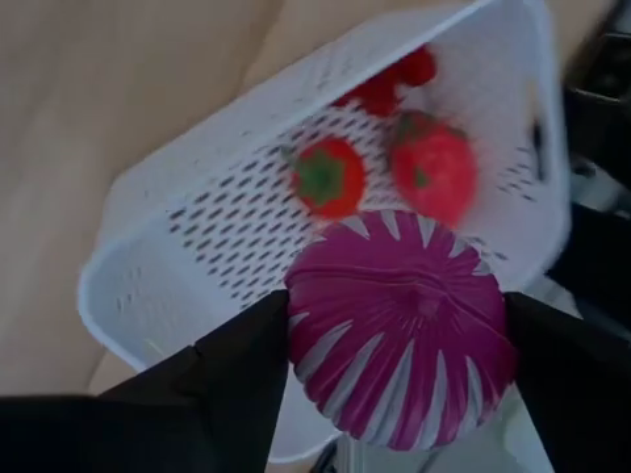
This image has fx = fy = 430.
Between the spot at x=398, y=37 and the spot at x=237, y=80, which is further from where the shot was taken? The spot at x=237, y=80
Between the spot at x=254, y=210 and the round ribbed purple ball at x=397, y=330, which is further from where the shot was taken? The spot at x=254, y=210
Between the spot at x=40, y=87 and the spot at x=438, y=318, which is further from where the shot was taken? The spot at x=40, y=87
